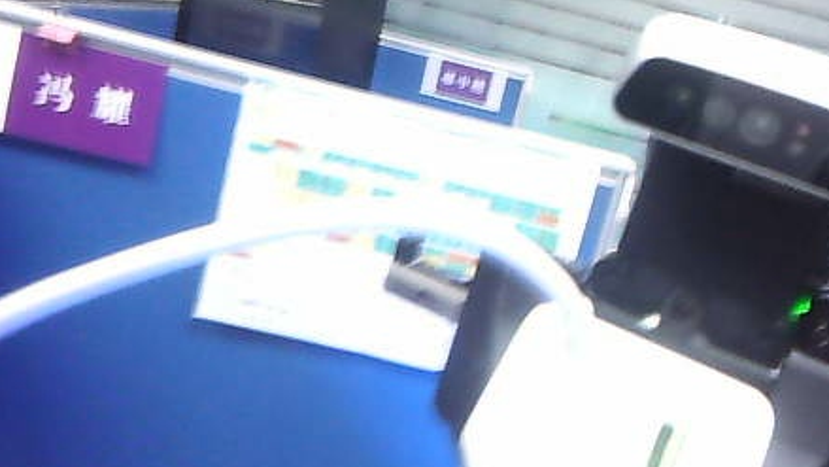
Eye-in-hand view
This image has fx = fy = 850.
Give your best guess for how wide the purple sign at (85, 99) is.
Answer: Around 10.6 cm across.
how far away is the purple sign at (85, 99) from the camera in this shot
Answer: Close to 63.4 cm.
